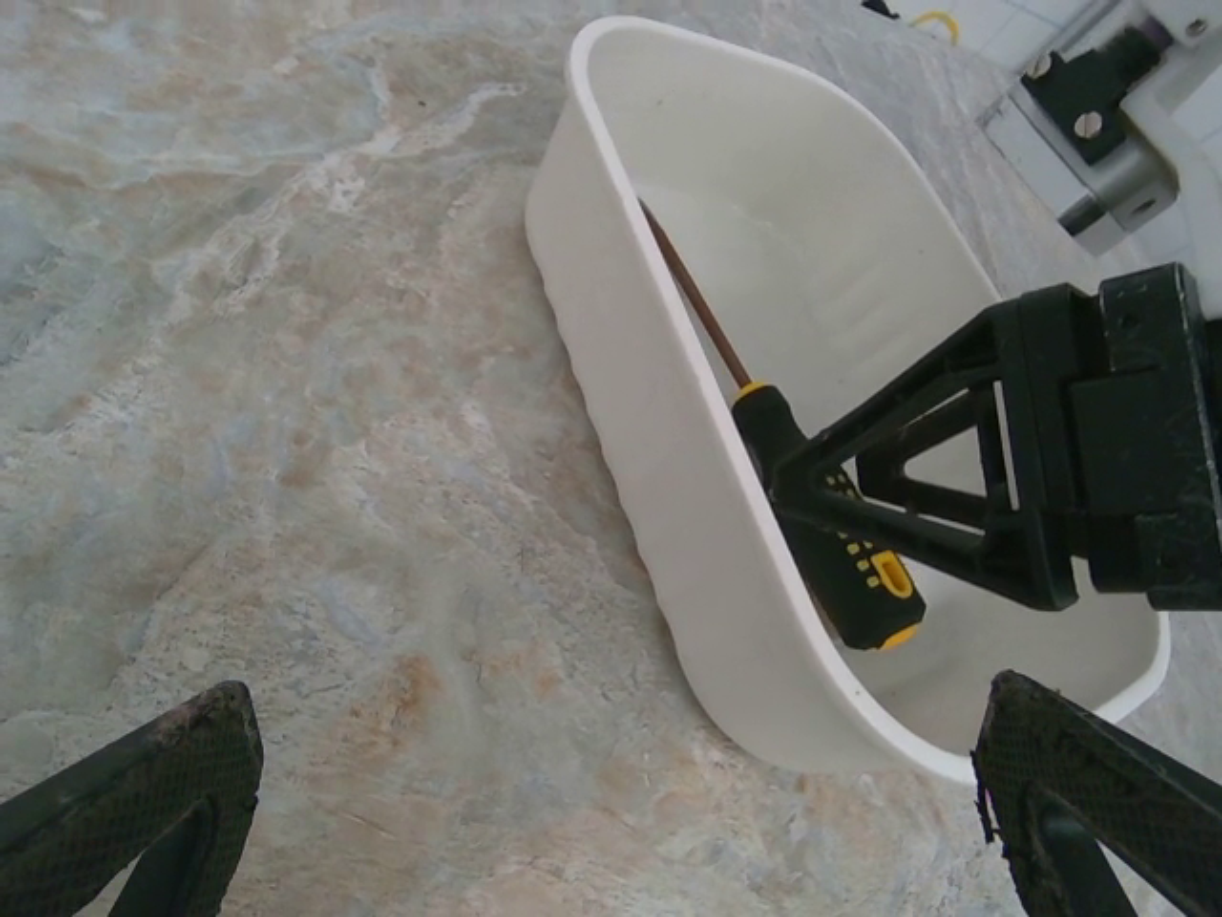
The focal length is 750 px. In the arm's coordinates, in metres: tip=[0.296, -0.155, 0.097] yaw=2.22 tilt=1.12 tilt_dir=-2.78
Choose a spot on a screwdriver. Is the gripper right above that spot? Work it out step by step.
Screwdriver: at (772, 430)
Going straight down, the gripper lands at: (409, 810)
Offset right in the image ≈ 0.100 m
Offset up in the image ≈ 0.120 m
Image right, in the arm's axes = (cos(yaw), sin(yaw)) = (cos(2.22), sin(2.22)) = (-0.605, 0.797)
Image up, in the arm's axes = (-sin(yaw), cos(yaw)) = (-0.797, -0.605)
Move = offset right × image right + offset up × image up = 0.100 × (-0.605, 0.797) + 0.120 × (-0.797, -0.605) = (-0.156, 0.007) m
Goal = tip + move = (0.296, -0.155) + (-0.156, 0.007) = (0.140, -0.148) m
Distance to move = √((-0.156)² + 0.007²) = 0.156 m
Lined up (within 0.02 m)? 0.156 ≥ 0.02, so no
